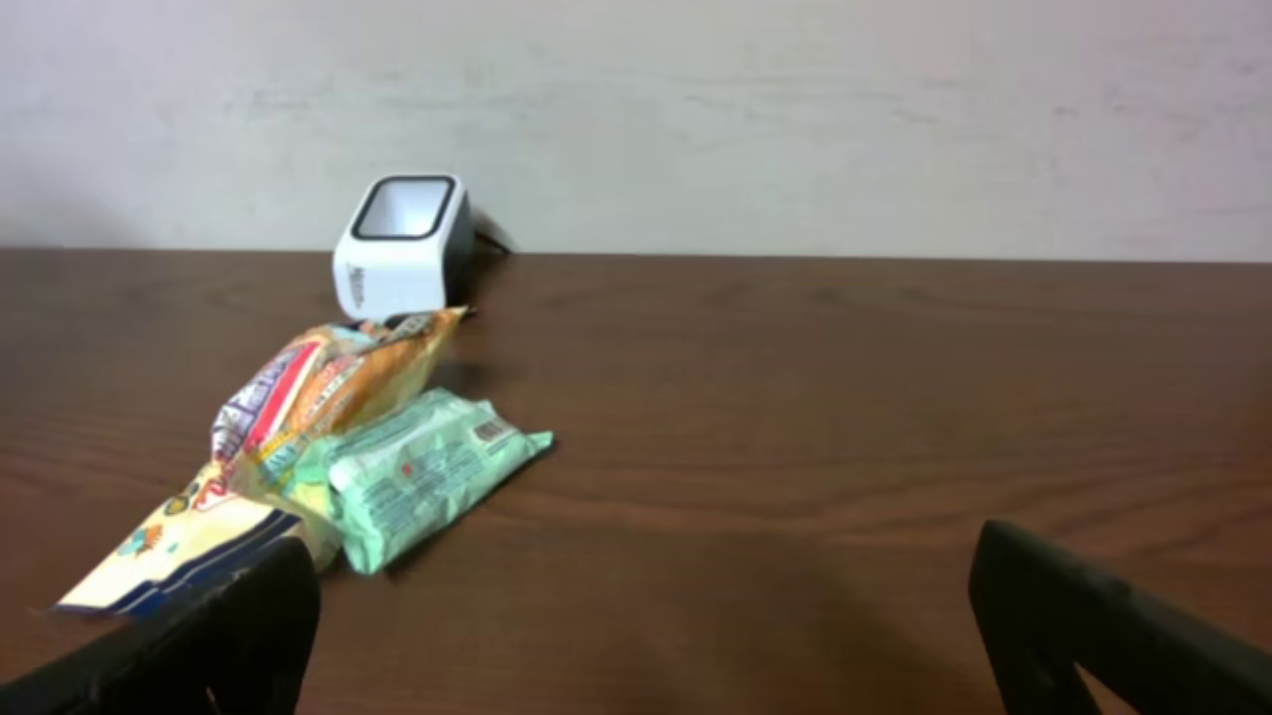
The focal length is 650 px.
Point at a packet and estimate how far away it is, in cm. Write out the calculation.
Location: (412, 467)
Edge pixels: (334, 514), (491, 410)
Size in the image = sqrt((491 - 334)^2 + (514 - 410)^2) = 188 px
Actual size ≈ 9.8 cm
Depth = focal length * actual size / size in the image = 650 * 9.8 / 188 = 33.9 cm
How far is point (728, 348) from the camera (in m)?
0.461
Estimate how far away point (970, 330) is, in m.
0.473
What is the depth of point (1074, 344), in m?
0.452
